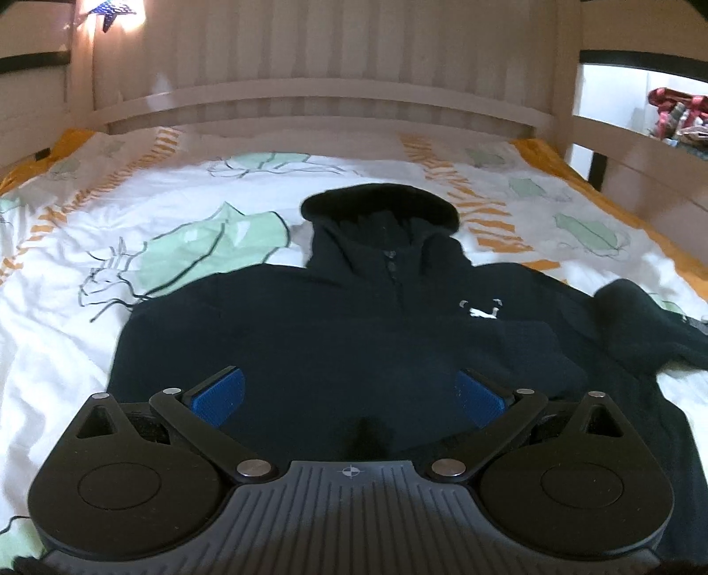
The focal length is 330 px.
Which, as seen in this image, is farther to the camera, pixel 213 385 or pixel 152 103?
pixel 152 103

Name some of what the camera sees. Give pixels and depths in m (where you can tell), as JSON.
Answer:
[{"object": "headboard", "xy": [309, 102], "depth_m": 0.967}, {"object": "dark hoodie", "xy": [336, 326], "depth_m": 0.251}, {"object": "bedspread", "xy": [67, 274]}]

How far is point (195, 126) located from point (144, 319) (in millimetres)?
1006

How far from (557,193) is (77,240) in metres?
1.008

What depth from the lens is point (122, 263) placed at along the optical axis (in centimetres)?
36.2

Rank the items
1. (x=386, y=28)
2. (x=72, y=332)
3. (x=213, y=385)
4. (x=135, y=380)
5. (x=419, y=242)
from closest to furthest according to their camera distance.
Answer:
(x=213, y=385) < (x=135, y=380) < (x=72, y=332) < (x=419, y=242) < (x=386, y=28)

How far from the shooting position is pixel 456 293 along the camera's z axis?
1.015 feet

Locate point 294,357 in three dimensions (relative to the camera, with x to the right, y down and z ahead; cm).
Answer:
(-3.9, 4.2, 22.1)

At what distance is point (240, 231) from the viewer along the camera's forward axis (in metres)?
0.434

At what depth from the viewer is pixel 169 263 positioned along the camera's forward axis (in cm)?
35.7

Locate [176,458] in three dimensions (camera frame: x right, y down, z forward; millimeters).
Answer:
(-38, 35, 57)

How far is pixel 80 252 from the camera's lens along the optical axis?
37.6 centimetres

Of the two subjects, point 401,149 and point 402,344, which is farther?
point 401,149

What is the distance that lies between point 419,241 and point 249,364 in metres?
0.236

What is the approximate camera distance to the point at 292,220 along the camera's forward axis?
0.464 m

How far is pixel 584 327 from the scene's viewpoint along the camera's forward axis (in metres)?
0.258

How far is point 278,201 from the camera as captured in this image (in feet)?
1.688

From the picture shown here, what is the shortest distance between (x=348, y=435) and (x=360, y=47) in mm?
1142
